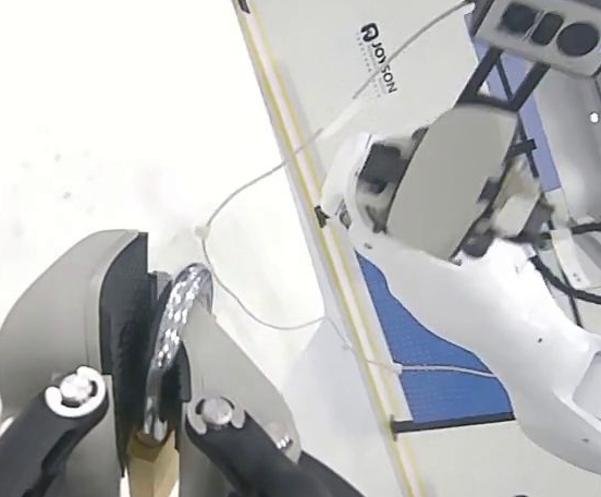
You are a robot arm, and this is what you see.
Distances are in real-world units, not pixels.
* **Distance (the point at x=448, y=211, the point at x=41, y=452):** 23.2 cm
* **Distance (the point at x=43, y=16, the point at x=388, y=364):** 345.6 cm
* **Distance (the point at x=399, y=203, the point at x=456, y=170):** 2.9 cm
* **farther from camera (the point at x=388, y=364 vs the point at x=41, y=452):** the point at x=388, y=364
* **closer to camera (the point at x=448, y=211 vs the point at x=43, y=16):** the point at x=448, y=211
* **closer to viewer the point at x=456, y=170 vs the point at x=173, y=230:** the point at x=456, y=170
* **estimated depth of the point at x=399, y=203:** 28.0 cm
